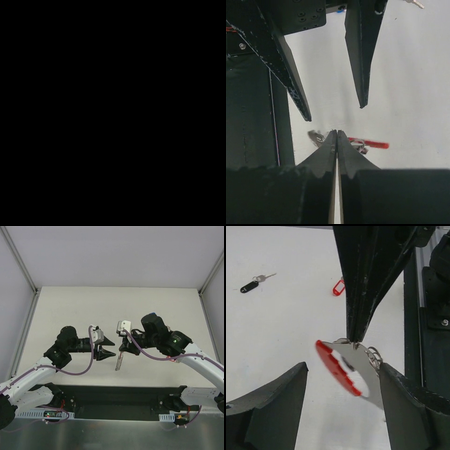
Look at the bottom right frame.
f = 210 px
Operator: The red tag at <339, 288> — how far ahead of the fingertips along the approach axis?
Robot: Approximately 343 millimeters
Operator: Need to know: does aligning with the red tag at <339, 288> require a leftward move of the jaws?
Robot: Yes
